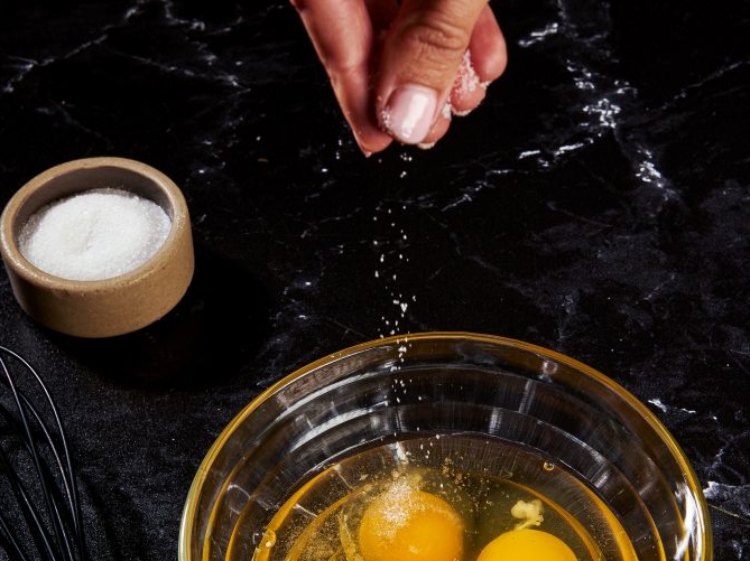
* **range to the small ceramic bowl at x=110, y=292:** 0.50 m
* **farther item, the spot at pixel x=214, y=548 vs the spot at pixel x=674, y=353:** the spot at pixel x=674, y=353
* **depth reading for the spot at pixel x=516, y=146:** 0.58 m
* **the spot at pixel x=284, y=138 range from camera:** 0.59 m
* **line length the spot at pixel x=674, y=353 to the spot at pixel x=214, y=548:** 0.18 m
* **the spot at pixel x=284, y=138 ↔ the spot at pixel x=516, y=146 distance:** 0.09 m
